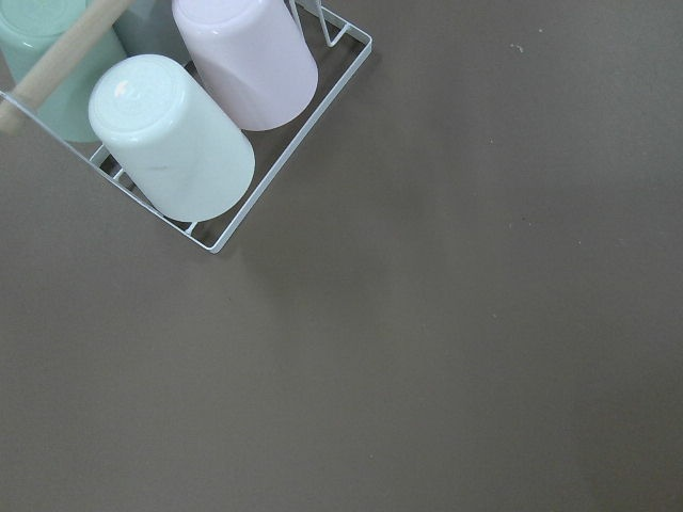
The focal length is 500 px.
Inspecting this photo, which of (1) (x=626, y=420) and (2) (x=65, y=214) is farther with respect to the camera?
(2) (x=65, y=214)

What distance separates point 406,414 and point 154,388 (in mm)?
194

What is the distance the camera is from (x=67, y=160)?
0.422m

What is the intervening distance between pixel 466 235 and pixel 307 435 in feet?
0.653

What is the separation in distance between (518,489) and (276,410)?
0.610ft

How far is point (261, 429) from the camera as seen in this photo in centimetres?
37.4

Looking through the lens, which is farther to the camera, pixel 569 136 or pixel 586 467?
pixel 569 136

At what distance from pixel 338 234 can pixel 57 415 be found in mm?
259

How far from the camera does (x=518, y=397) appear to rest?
0.373 meters

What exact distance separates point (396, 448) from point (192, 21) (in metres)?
0.313

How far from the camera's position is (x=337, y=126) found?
0.421 metres

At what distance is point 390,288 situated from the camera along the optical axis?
0.392 m

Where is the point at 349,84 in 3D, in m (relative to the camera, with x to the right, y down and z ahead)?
(0.006, -0.150, 0.429)

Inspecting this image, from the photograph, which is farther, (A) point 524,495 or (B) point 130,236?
(B) point 130,236

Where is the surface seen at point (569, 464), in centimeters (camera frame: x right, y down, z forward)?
(16.7, 15.1, 36.3)

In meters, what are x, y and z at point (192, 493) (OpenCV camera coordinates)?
(-0.111, 0.174, 0.367)

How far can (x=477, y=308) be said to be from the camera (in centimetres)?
38.7

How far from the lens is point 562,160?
0.409m

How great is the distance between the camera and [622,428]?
367 millimetres

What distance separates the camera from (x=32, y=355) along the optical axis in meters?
0.390

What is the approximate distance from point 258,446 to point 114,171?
25.4 centimetres
